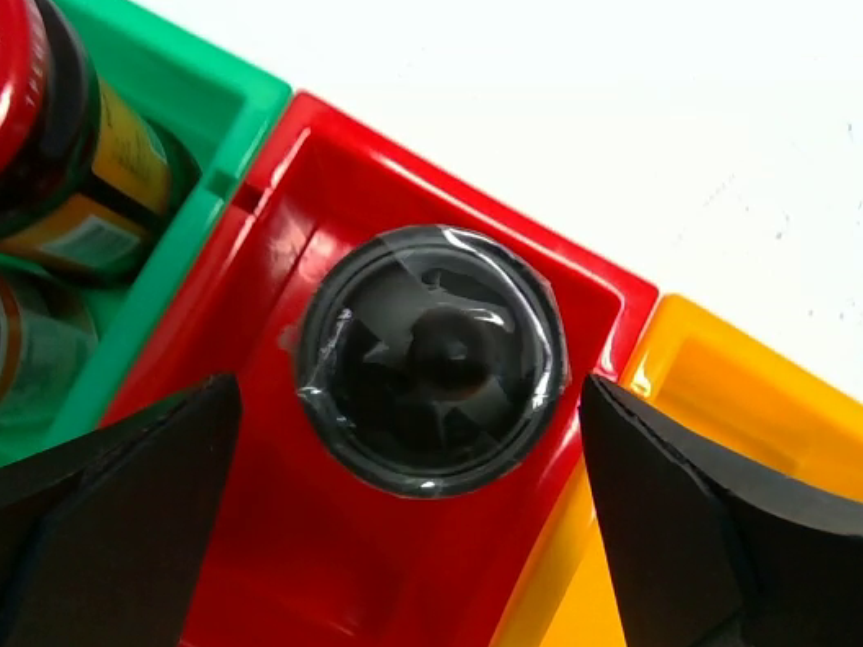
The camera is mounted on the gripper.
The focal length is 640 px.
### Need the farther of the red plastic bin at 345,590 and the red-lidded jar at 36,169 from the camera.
the red plastic bin

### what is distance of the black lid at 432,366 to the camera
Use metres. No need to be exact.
roughly 0.14 metres

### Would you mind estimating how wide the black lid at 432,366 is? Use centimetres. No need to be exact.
roughly 6 centimetres

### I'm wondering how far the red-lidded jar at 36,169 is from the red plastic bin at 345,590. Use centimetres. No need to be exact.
roughly 18 centimetres

